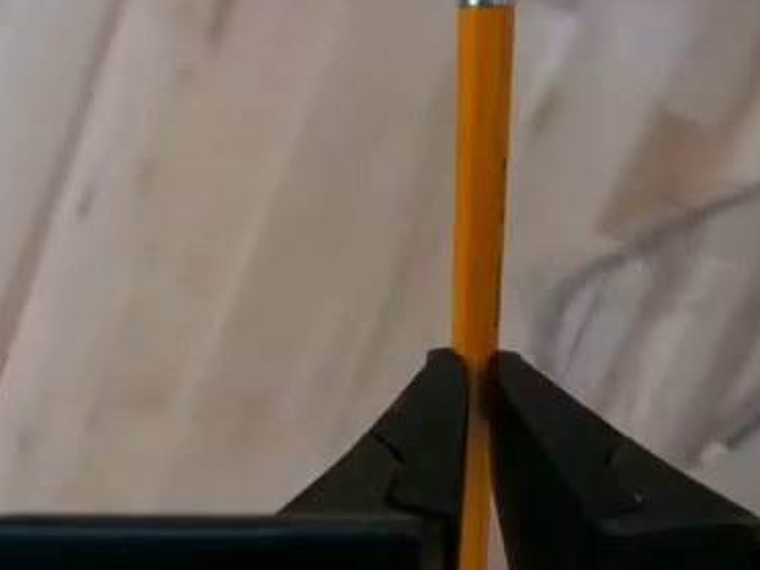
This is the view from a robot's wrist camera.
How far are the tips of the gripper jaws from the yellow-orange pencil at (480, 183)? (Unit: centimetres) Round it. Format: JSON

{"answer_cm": 4}

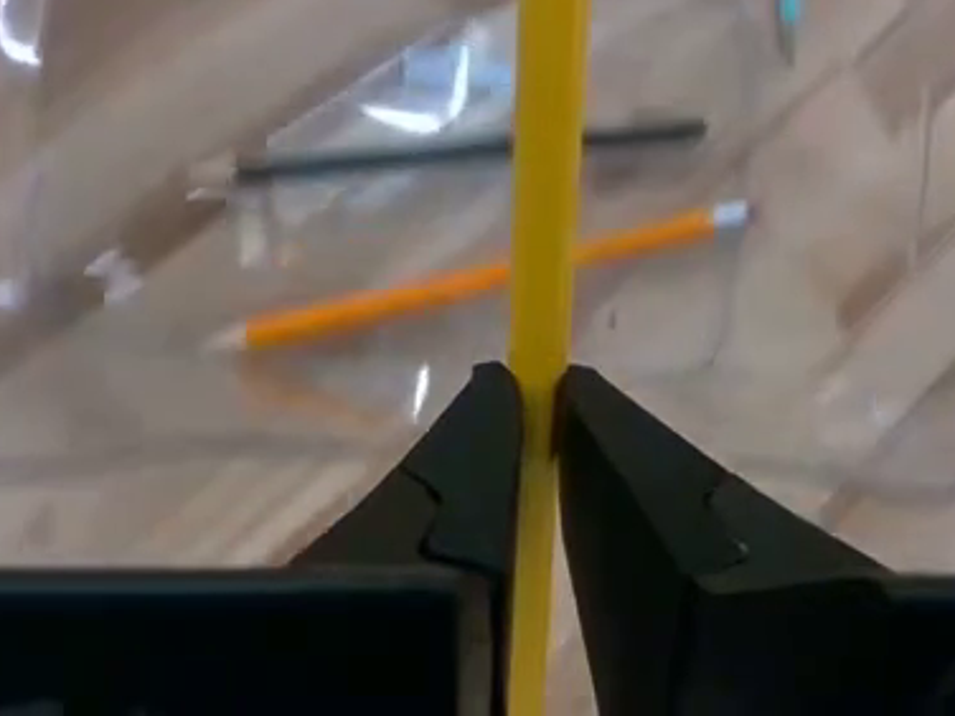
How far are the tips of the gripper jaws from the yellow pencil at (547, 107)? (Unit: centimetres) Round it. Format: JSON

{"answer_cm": 4}

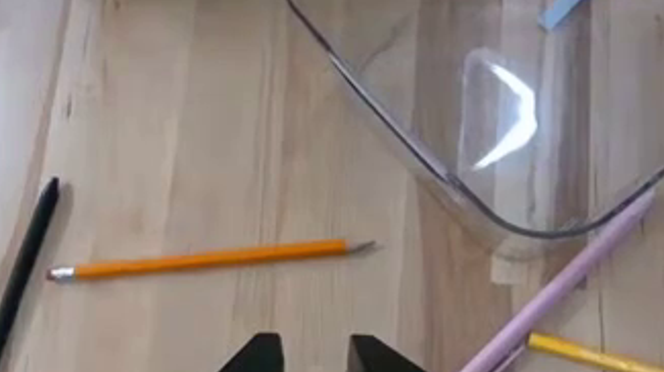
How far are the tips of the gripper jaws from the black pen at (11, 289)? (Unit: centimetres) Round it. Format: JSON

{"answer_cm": 33}

